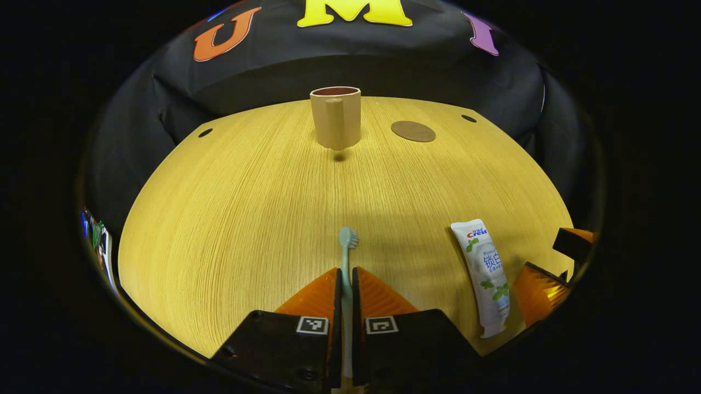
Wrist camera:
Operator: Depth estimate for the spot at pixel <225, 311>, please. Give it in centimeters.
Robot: 11.0 cm
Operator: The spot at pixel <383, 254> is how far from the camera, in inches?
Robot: 6.2 in
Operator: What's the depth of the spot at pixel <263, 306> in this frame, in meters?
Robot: 0.121 m
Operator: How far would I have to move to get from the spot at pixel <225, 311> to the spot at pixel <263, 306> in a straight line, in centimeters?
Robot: 5.2 cm
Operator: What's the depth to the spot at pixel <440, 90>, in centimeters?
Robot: 42.5 cm
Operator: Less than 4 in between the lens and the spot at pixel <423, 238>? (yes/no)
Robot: no
